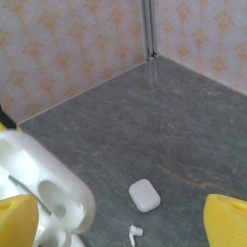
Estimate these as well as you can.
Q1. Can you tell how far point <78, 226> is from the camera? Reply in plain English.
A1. I'd say 106 mm.

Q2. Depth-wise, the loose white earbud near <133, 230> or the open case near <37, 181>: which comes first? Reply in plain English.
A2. I'd say the open case.

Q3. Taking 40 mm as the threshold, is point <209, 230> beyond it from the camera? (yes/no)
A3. yes

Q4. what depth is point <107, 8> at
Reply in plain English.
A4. It's roughly 743 mm from the lens.

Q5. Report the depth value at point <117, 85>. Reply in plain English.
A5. Point <117, 85> sits about 755 mm away.

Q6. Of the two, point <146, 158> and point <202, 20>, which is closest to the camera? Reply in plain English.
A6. The nearer one is point <146, 158>.

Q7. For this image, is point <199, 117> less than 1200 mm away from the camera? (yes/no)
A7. yes

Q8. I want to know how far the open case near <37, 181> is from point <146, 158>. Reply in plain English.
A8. Looks like 432 mm.

